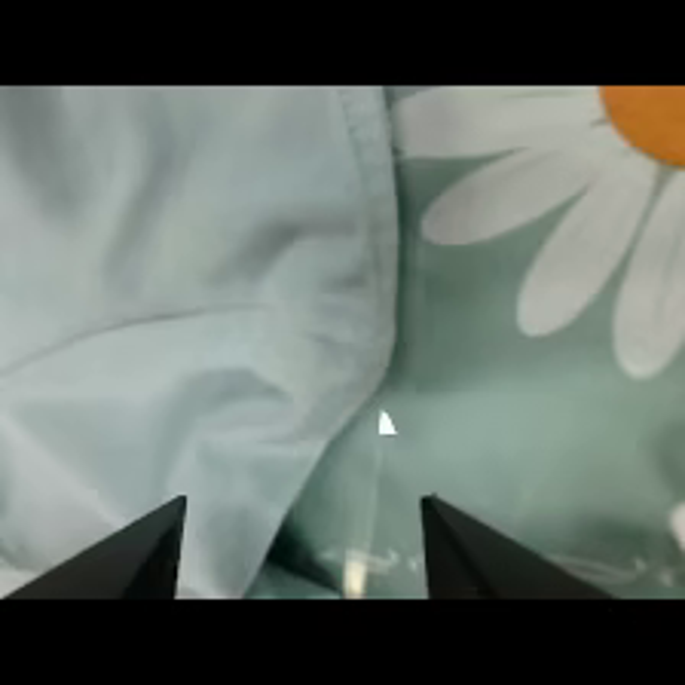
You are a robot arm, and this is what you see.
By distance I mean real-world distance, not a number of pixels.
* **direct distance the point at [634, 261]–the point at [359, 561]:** 12.6 cm
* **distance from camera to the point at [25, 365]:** 23.1 cm
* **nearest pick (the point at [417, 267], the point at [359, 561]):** the point at [417, 267]
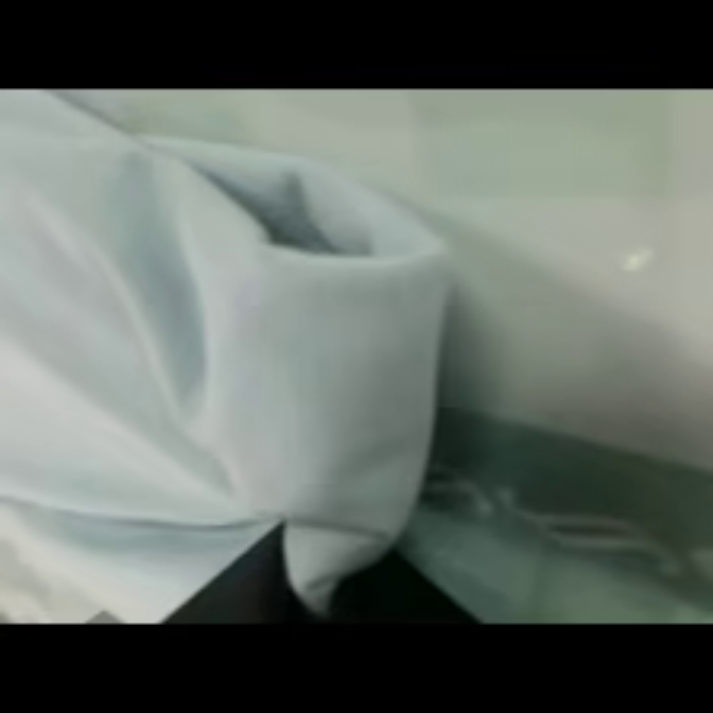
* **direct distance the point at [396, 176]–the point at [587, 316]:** 4.0 cm
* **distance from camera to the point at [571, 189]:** 10.5 cm
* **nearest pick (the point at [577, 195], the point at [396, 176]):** the point at [577, 195]
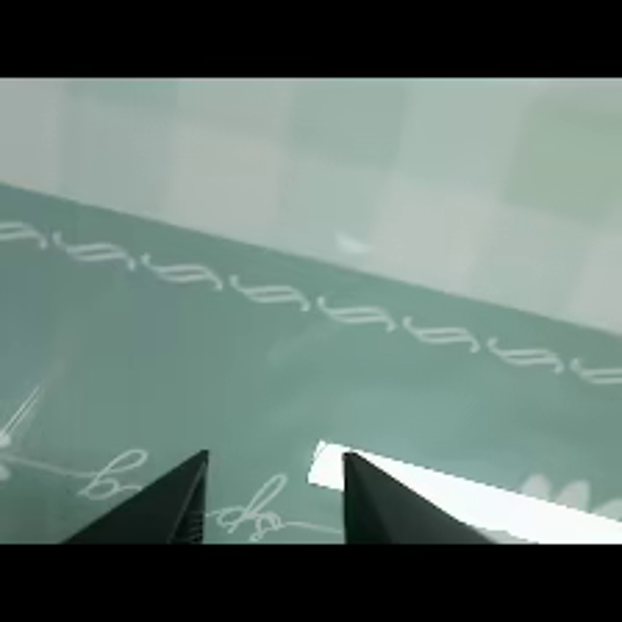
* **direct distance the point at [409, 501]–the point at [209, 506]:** 16.3 cm
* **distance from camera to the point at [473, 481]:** 28.6 cm
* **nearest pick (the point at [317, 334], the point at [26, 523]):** the point at [317, 334]
